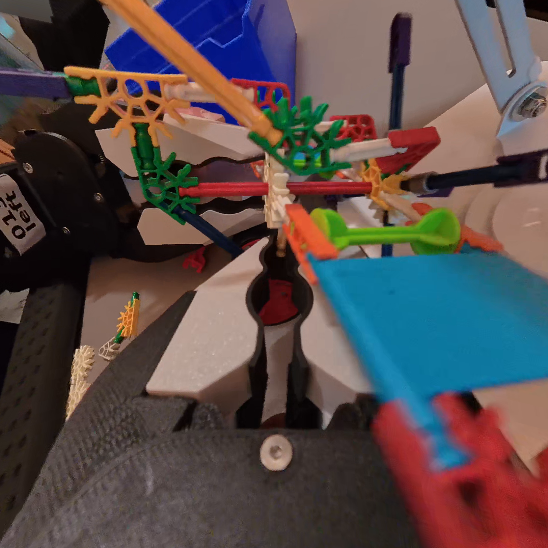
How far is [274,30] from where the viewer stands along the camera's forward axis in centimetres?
25.3

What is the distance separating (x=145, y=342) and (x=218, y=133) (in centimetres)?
10.3

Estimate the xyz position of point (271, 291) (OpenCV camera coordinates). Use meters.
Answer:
(-0.001, 0.012, 0.189)

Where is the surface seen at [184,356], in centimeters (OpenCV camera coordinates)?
(-2.3, 2.2, 7.3)

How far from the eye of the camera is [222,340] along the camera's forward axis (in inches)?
3.03

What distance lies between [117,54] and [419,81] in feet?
1.393

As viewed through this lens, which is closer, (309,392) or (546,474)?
(546,474)

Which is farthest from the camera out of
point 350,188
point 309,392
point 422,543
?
point 350,188

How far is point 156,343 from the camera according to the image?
0.077 meters

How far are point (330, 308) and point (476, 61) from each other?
24.9 cm

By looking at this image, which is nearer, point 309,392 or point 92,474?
point 92,474

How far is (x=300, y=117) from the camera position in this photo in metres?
0.090

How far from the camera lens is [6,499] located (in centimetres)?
23.2

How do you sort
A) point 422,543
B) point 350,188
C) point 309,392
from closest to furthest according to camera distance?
point 422,543
point 309,392
point 350,188

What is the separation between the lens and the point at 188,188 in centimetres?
11.7

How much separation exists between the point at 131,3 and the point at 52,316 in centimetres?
35.6

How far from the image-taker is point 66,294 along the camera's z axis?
1.103ft

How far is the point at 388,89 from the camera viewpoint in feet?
0.766

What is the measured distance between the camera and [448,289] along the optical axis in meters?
0.070

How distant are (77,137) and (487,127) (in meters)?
0.248

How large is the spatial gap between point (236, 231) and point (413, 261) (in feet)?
0.344

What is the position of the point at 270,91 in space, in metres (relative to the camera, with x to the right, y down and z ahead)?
(-0.002, -0.091, 0.132)

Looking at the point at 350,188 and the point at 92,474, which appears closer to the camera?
the point at 92,474
